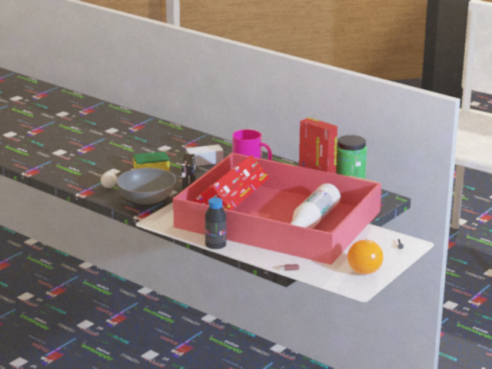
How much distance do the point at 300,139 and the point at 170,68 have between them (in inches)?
30.27

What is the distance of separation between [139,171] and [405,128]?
2.294 feet

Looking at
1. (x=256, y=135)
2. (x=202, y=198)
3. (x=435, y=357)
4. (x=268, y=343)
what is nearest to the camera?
(x=202, y=198)

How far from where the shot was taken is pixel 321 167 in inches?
116.65

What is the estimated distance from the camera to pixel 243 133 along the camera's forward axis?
314.3cm

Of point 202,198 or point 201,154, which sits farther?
point 201,154

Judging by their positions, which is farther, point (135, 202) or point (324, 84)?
point (324, 84)

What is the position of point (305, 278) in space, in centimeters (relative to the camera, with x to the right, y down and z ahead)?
(12.9, 20.3, 262.2)

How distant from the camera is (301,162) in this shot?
3002 mm

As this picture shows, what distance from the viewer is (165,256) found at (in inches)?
154.08

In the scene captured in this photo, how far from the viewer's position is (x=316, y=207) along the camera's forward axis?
2811 mm

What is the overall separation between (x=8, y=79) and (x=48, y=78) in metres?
0.257

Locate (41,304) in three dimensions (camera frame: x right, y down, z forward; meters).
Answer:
(-0.663, 0.387, 3.928)

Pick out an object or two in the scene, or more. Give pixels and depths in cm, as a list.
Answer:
- block [207,154]: 315.7 cm
- sponge [151,161]: 310.3 cm

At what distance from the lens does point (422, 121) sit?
310.5 cm

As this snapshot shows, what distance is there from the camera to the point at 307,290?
356.4 cm

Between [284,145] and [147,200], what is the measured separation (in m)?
0.643

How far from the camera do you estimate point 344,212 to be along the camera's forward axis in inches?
114.55
